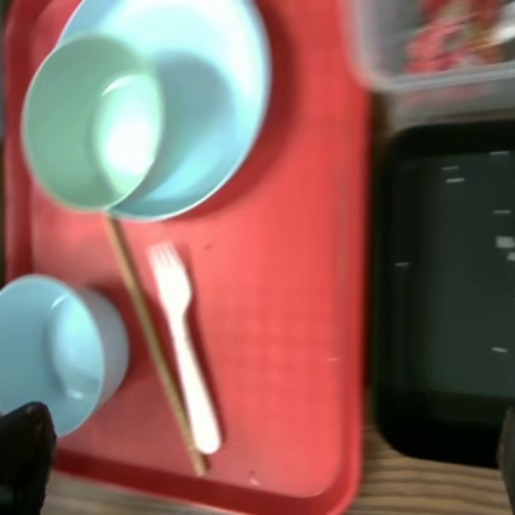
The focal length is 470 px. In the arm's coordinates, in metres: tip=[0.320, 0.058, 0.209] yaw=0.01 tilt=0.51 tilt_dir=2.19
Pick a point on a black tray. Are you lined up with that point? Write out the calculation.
Black tray: pixel (451, 286)
Spot straight below the gripper: (377, 308)
Offset right in the image ≈ 0.043 m
Offset up in the image ≈ 0.014 m
Image right, in the arm's axes = (cos(yaw), sin(yaw)) = (cos(0.01), sin(0.01)) = (1.000, 0.010)
Image up, in the arm's axes = (-sin(yaw), cos(yaw)) = (-0.010, 1.000)
Move = offset right × image right + offset up × image up = 0.043 × (1.000, 0.010) + 0.014 × (-0.010, 1.000) = (0.043, 0.014) m
Goal = tip + move = (0.320, 0.058) + (0.043, 0.014) = (0.363, 0.072) m
Length of the move = √(0.043² + 0.014²) = 0.045 m
Lined up (within 0.02 m)? 0.045 ≥ 0.02, so no
